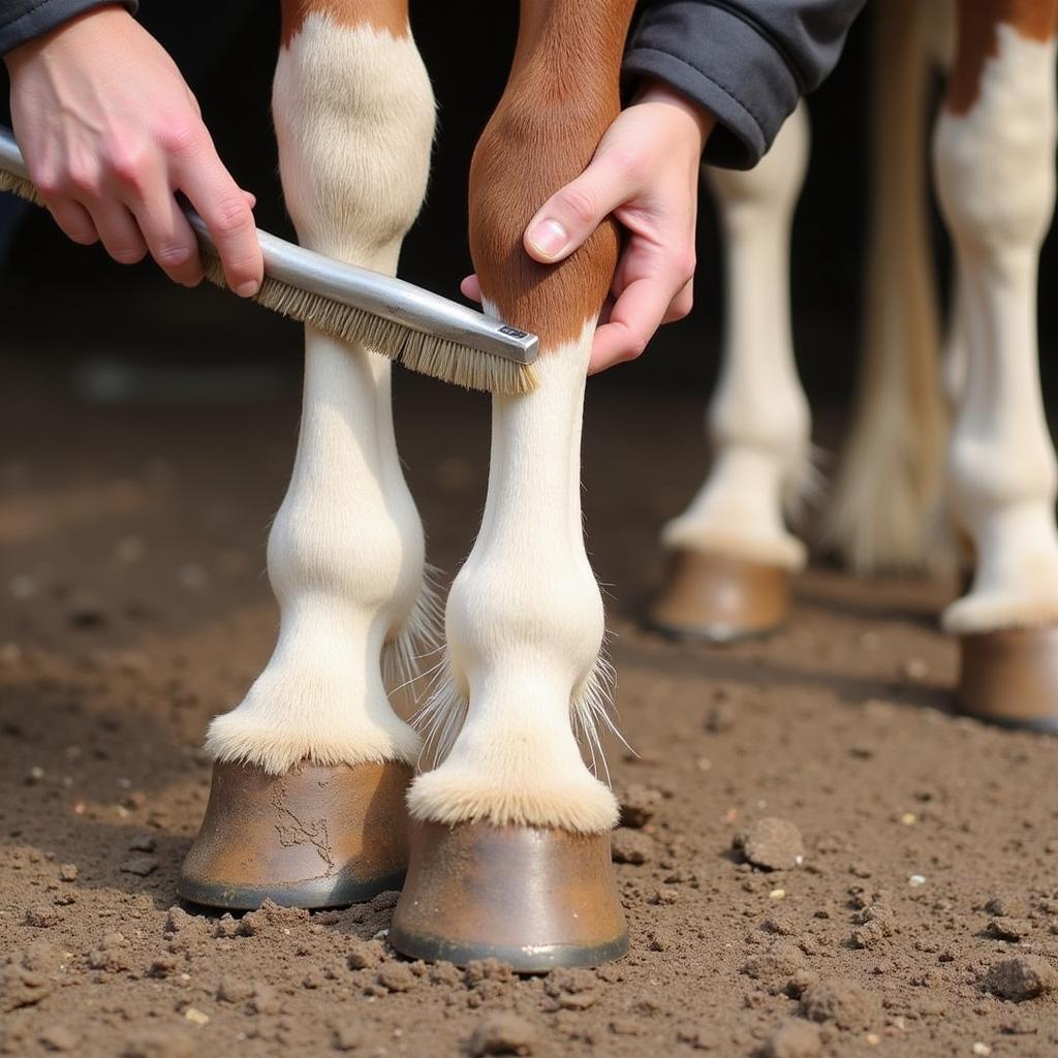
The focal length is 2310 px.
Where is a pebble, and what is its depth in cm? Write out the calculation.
Location: (772, 844)
Edges: (735, 836), (803, 850)
Span in the image = sqrt((803 - 735)^2 + (850 - 836)^2) = 69 px
Actual span: about 4.1 cm
Depth = focal length * actual span / span in the image = 2310 * 4.1 / 69 = 137.3 cm
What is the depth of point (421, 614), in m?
1.291
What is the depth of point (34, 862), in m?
1.301
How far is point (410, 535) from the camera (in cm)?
124.3
